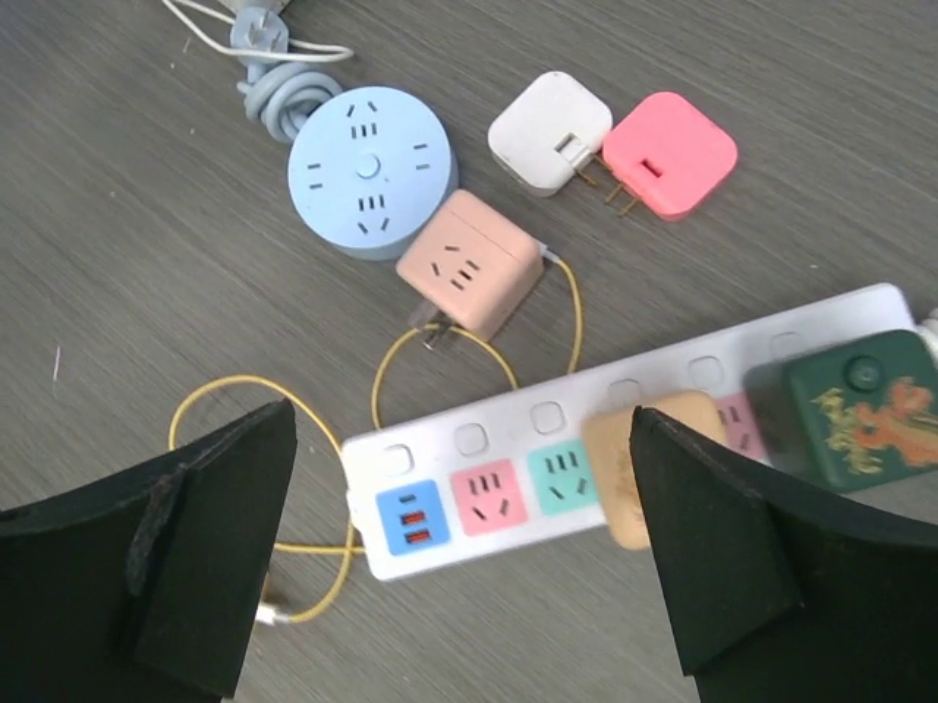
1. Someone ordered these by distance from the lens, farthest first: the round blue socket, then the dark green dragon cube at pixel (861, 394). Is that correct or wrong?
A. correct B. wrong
A
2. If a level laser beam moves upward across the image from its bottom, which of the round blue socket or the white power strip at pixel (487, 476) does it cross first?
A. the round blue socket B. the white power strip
B
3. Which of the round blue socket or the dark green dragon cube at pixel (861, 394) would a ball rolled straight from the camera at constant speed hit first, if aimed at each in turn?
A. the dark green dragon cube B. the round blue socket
A
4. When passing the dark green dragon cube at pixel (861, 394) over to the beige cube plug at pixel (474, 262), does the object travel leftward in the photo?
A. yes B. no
A
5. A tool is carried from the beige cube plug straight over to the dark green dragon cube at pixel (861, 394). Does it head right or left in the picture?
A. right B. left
A
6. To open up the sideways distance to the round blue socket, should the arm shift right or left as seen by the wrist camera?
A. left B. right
B
